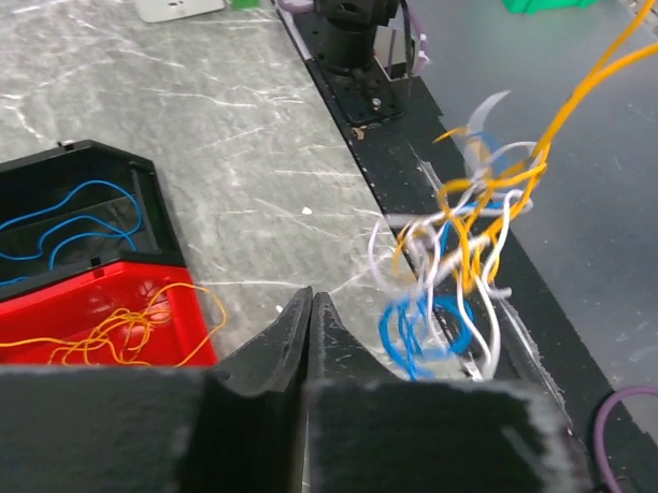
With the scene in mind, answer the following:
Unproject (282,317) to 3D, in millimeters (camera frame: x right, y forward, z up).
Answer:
(-13, 115, -19)

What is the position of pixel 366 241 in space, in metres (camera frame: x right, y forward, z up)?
(0.037, 0.423, 0.005)

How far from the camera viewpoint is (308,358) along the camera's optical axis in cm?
9.0

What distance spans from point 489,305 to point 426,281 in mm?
63

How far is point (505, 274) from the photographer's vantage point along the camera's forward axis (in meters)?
0.42

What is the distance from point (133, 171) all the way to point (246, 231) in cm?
11.6

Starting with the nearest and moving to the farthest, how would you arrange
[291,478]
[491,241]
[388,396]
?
[388,396] < [291,478] < [491,241]

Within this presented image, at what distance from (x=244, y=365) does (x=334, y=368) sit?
18 mm

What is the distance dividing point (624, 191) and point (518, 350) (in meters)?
0.24

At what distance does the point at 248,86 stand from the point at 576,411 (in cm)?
47.7

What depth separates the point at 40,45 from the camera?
497 mm

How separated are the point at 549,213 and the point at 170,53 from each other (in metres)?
0.48

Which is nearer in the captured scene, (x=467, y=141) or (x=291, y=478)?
(x=291, y=478)

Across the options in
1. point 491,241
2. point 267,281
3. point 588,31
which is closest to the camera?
point 267,281

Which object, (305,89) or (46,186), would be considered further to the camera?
(305,89)

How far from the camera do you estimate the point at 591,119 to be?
519mm

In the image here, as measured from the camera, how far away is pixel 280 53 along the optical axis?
1.717 feet

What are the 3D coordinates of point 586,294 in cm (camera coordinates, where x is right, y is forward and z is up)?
(25.7, 41.5, -4.8)

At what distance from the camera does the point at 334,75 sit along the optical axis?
1.640 feet

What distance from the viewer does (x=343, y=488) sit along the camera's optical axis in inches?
1.13

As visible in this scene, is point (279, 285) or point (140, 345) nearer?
point (140, 345)

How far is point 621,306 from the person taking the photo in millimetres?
414

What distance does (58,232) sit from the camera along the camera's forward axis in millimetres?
395
